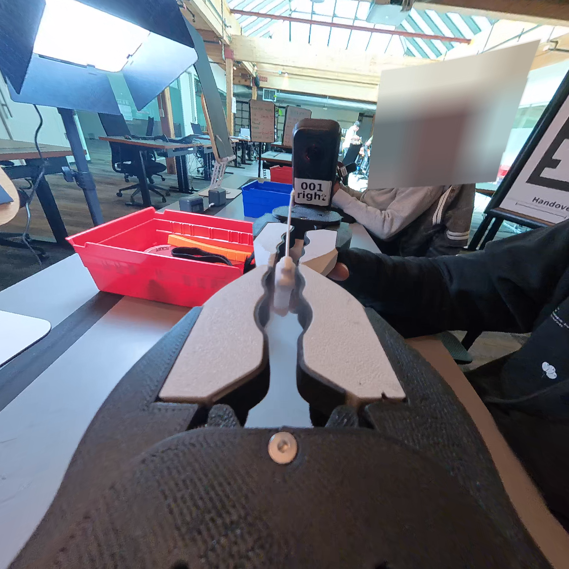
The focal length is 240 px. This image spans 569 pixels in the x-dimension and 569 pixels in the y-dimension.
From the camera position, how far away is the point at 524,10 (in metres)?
3.391

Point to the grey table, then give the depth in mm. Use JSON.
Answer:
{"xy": [77, 354], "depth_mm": 316}

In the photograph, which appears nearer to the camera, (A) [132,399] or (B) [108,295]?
(A) [132,399]

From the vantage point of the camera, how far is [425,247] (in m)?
1.046

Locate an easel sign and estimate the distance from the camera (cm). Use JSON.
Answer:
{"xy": [542, 172], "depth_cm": 55.9}

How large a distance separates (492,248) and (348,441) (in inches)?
17.39

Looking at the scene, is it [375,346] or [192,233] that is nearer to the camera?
[375,346]

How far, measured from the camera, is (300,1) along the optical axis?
4662 millimetres

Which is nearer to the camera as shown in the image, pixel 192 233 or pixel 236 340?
pixel 236 340

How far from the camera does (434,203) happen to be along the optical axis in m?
0.946

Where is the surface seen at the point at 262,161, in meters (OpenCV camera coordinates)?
(-0.256, -1.439, 2.803)

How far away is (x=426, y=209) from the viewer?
3.092ft

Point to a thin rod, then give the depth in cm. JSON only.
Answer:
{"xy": [289, 221], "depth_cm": 19.0}

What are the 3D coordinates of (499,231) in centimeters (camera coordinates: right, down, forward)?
(285.2, -71.0, 316.7)

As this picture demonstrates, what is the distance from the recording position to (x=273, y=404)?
0.936 ft

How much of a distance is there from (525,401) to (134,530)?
0.386 metres

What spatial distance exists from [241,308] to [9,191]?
0.422m

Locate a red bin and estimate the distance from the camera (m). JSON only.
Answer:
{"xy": [148, 271], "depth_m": 0.379}

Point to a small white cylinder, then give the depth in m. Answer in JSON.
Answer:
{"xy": [282, 287], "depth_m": 0.149}

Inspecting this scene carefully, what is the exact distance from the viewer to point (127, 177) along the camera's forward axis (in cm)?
417.8

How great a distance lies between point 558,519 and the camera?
0.219m

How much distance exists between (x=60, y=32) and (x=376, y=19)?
5057 millimetres
